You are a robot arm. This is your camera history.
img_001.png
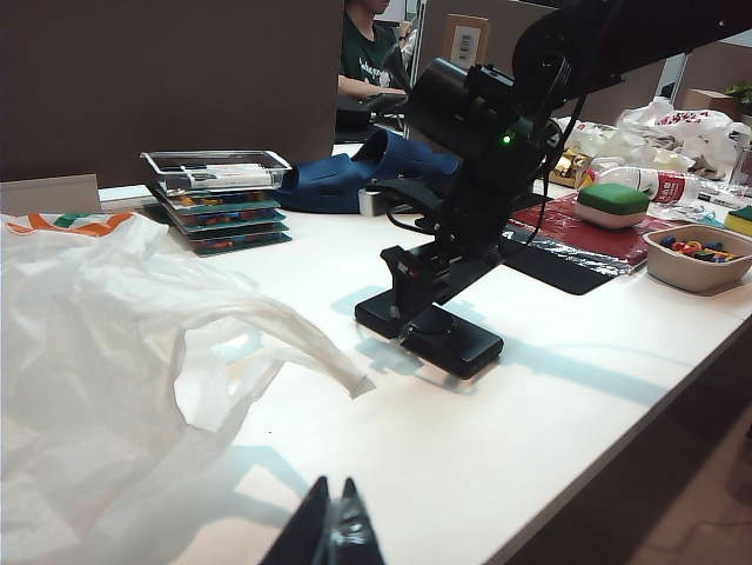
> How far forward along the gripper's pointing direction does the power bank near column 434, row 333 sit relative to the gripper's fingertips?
Around 35.3 cm.
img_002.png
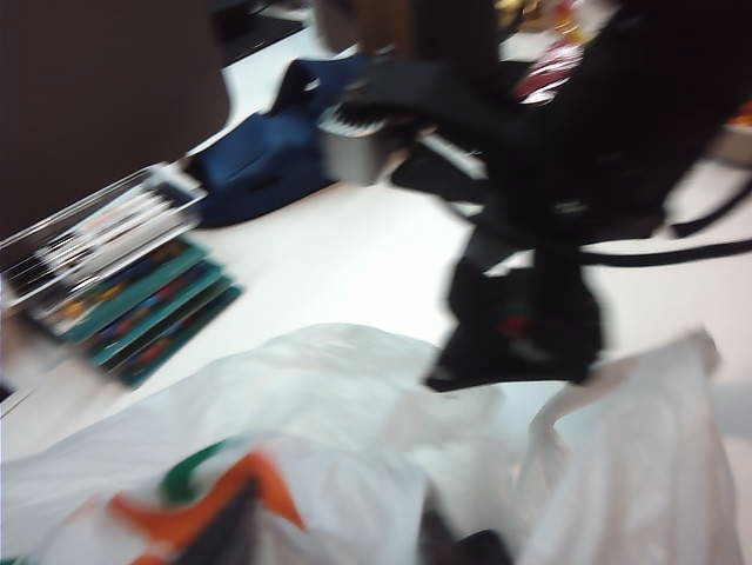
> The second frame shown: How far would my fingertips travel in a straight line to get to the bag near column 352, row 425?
Around 28.3 cm.
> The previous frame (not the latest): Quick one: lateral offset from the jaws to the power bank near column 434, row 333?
5.1 cm right.
